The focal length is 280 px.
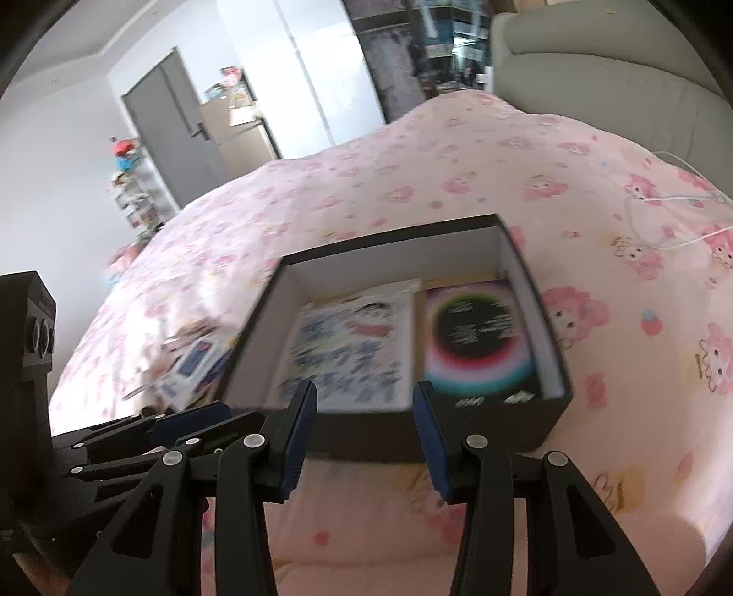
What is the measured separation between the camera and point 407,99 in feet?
4.733

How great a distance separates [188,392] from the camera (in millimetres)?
351

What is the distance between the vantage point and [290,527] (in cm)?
22.6

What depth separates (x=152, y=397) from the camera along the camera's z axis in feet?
1.207

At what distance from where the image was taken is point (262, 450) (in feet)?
0.238

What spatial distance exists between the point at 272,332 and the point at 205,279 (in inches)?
16.05

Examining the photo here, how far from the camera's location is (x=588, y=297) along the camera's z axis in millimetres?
225

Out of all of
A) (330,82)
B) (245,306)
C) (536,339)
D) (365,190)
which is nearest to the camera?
(536,339)

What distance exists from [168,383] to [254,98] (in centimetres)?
194.0

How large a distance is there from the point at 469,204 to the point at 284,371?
1.356 ft

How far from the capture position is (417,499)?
21.8cm

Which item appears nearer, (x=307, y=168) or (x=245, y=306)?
(x=245, y=306)

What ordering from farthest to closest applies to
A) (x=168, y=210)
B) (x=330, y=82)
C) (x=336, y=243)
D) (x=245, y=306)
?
(x=168, y=210) → (x=330, y=82) → (x=245, y=306) → (x=336, y=243)

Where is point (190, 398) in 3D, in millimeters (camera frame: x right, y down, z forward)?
(-250, 122, 345)

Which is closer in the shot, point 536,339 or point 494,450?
point 494,450

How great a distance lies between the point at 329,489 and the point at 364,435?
0.099 meters

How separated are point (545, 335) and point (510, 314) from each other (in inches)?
3.43

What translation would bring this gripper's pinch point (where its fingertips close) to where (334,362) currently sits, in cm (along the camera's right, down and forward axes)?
(-3.2, 1.6, 17.7)

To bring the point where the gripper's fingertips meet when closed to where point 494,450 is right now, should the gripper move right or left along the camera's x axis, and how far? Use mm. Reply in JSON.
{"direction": "right", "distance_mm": 37}

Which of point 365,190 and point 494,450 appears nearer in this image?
point 494,450

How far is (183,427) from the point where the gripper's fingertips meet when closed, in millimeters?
113

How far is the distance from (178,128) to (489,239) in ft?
9.520

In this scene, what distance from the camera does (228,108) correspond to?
1.458m

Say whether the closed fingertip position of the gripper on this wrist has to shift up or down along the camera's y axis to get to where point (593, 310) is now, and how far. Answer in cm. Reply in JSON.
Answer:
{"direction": "up", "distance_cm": 4.0}

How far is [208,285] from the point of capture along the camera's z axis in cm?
59.5

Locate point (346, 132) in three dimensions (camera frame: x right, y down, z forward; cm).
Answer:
(-10.5, -120.8, 161.3)

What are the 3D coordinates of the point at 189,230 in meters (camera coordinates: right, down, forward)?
(-0.693, -0.336, 0.953)
